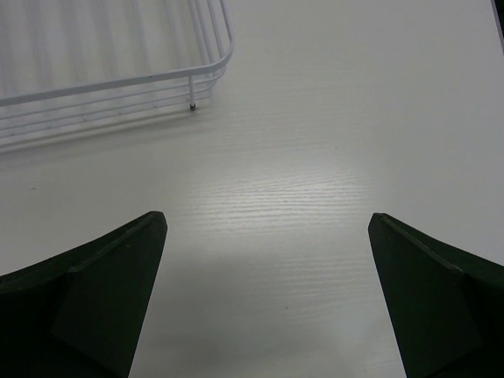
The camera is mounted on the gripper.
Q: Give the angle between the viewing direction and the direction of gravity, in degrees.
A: 10 degrees.
